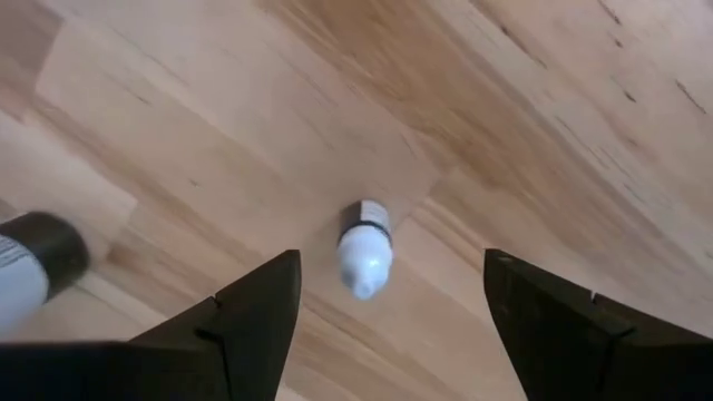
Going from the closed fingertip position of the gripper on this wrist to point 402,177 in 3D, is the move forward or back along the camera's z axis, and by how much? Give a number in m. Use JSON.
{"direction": "forward", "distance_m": 0.029}

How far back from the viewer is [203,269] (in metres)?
0.15

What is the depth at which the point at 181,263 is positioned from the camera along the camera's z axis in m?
0.15

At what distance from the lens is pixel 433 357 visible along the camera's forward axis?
0.17 metres

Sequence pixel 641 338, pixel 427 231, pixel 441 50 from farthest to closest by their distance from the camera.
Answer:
pixel 427 231 > pixel 441 50 > pixel 641 338

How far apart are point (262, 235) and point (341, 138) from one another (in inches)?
2.04

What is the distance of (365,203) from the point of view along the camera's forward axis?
0.14 meters

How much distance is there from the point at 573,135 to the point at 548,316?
0.08m

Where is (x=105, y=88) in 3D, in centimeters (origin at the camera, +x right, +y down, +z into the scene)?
(-9.2, -4.1, 12.9)

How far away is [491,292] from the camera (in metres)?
0.10

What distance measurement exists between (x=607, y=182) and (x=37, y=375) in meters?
0.16

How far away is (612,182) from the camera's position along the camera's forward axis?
13.6 centimetres

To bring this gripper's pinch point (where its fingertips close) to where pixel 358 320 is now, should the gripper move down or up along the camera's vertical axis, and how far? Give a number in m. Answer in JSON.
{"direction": "down", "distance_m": 0.034}

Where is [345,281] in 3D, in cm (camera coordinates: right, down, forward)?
(-0.4, 2.4, 11.0)

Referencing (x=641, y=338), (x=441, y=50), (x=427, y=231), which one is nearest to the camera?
(x=641, y=338)

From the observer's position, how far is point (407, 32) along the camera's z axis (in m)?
0.12

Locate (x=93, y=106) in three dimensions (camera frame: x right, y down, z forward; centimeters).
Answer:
(-9.8, -3.5, 13.1)

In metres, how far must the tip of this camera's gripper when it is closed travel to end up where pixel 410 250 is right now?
0.04

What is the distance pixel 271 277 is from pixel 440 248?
8.3 centimetres

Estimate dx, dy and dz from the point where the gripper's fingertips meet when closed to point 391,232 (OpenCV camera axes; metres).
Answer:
(0.002, -0.006, 0.036)

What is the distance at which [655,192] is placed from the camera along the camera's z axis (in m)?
0.14

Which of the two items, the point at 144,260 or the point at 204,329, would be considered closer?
the point at 204,329

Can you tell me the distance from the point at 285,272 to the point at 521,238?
101 millimetres

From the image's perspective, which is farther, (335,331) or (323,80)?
(335,331)

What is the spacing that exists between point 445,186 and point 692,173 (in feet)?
0.30

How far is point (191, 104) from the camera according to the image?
131mm

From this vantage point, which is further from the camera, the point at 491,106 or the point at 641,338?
the point at 491,106
